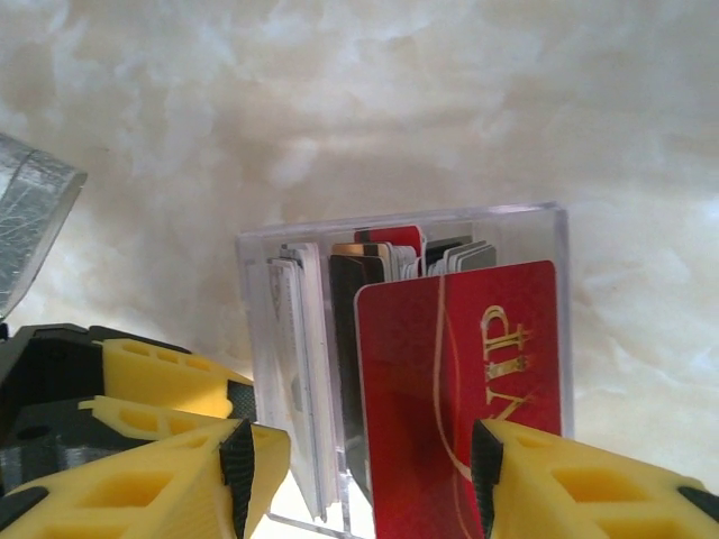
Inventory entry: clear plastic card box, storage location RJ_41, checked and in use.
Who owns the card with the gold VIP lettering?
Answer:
Can't tell from the photo
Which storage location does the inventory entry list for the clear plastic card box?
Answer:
The listed storage location is RJ_41.
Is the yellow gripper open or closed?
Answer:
The gripper is open.
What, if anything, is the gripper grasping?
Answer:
Nothing, it seems
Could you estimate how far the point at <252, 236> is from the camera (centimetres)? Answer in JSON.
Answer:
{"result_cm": 19.1}
